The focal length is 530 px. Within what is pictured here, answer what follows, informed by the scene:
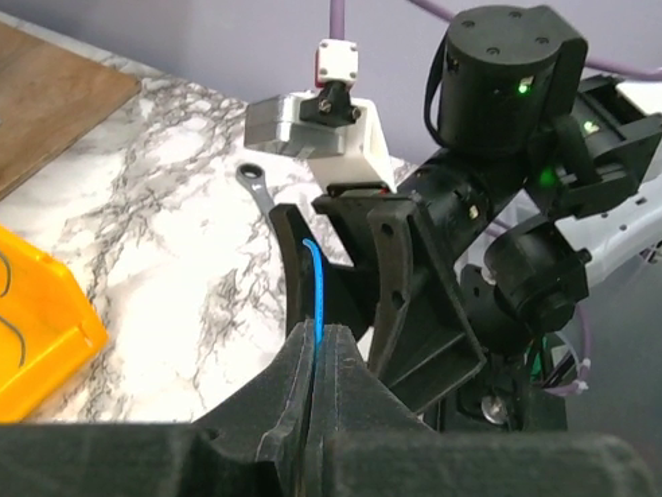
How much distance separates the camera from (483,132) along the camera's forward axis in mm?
278

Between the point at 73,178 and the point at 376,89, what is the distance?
1.285 feet

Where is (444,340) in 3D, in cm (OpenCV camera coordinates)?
(5.7, 4.6, 25.9)

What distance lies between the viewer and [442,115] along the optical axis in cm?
29.3

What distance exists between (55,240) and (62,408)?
171mm

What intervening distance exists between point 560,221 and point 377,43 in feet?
1.170

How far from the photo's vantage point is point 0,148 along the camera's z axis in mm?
533

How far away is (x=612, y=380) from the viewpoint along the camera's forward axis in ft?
1.818

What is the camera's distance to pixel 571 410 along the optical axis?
1.675 ft

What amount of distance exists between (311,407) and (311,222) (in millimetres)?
514

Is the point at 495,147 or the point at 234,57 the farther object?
the point at 234,57

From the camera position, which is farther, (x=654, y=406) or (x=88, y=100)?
(x=88, y=100)

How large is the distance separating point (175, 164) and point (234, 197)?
0.259 feet

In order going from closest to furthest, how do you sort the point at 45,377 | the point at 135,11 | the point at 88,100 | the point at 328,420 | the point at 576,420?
the point at 328,420
the point at 45,377
the point at 576,420
the point at 88,100
the point at 135,11

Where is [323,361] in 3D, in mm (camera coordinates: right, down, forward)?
(-2, 24, 112)

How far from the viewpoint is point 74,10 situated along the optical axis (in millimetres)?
732

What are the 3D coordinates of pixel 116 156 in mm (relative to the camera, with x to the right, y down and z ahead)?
(-235, -100, 589)

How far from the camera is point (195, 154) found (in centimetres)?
62.9

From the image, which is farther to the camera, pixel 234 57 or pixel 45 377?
pixel 234 57

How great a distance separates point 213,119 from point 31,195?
248 millimetres

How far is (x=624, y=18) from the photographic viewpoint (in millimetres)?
596

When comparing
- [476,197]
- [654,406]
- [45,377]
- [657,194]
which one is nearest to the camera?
[476,197]

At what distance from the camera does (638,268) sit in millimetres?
717
